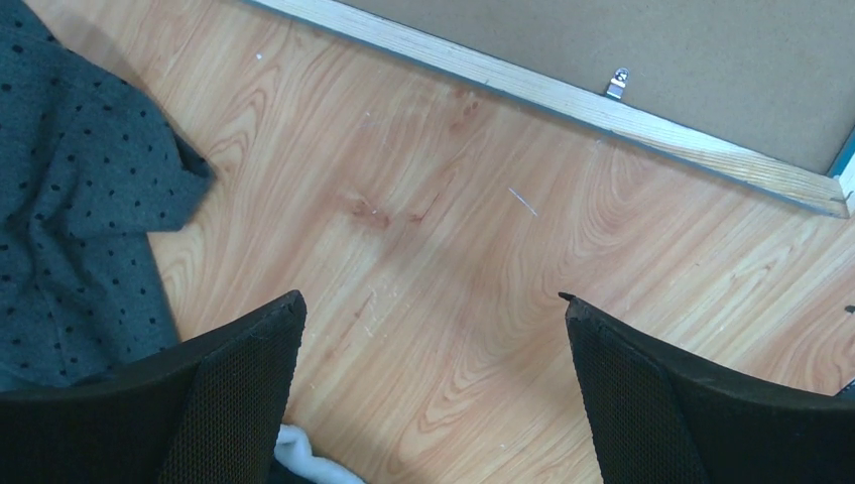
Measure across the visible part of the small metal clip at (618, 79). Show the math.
Actual size ≈ 1.8 cm
Opposite edges: (611, 98), (624, 67)
Apparent size = √((624 - 611)² + (98 - 67)²) = 34 px
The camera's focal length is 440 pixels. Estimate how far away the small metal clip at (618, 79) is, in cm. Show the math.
Depth = focal length · actual size / apparent size = 440 · 1.8 / 34 = 23.3 cm
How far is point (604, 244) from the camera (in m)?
0.255
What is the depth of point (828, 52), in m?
0.210
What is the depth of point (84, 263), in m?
0.303
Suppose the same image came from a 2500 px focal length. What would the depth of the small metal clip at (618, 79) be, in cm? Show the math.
Depth = focal length · actual size / apparent size = 2500 · 1.8 / 34 = 132.4 cm
